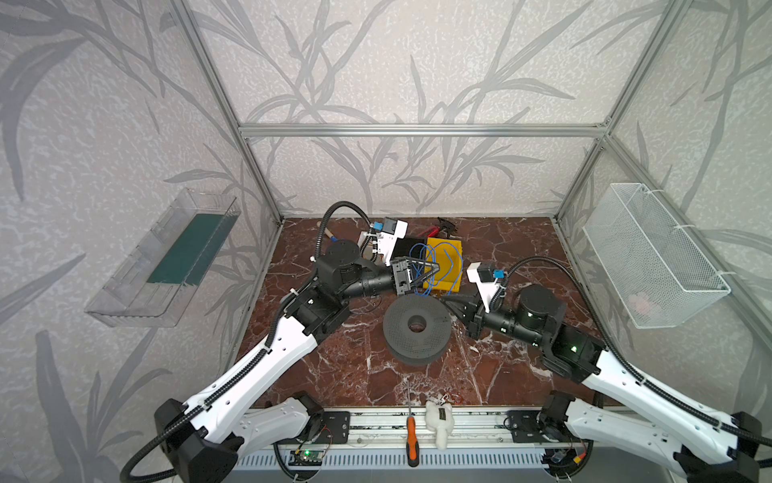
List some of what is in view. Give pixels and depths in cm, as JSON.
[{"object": "green circuit board", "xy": [305, 457], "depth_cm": 72.1}, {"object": "white wire mesh basket", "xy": [664, 273], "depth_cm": 63.3}, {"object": "aluminium frame profile", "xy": [246, 131], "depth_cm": 95.7}, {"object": "orange handled screwdriver", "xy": [412, 447], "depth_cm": 69.9}, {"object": "pink object in basket", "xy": [637, 301], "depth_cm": 74.9}, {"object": "white plastic part", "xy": [439, 417], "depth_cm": 73.5}]
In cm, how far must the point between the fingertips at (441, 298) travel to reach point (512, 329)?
15.5
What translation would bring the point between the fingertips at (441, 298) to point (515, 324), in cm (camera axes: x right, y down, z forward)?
12.6, 3.2, -9.2
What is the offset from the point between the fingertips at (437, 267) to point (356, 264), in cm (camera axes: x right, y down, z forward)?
-14.6, -1.3, -10.0
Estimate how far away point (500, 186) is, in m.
1.178
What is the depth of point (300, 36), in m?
0.780
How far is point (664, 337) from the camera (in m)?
0.784
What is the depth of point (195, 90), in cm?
79.9
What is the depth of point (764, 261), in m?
0.569
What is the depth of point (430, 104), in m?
0.927
